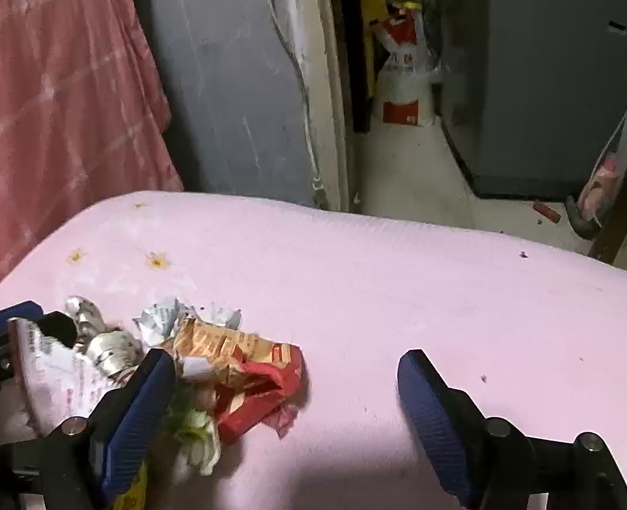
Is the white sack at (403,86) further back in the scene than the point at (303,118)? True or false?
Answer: True.
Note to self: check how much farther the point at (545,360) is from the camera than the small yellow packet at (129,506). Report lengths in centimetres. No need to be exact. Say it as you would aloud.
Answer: Three centimetres.
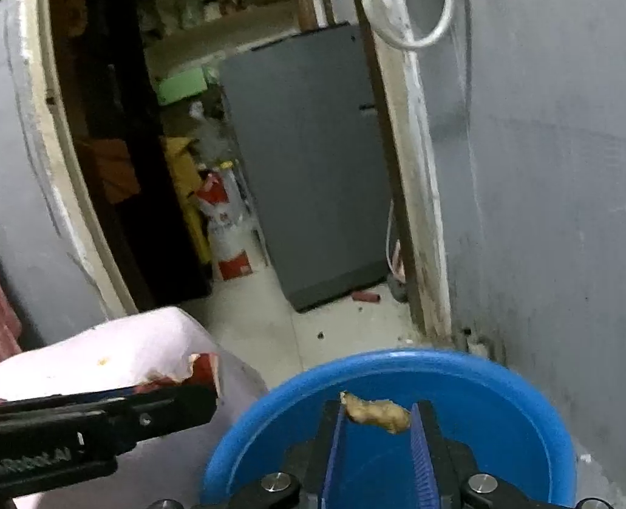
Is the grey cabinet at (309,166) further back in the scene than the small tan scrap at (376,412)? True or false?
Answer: True.
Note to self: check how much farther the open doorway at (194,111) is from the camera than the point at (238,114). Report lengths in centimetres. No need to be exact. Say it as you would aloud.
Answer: Fifty-seven centimetres.
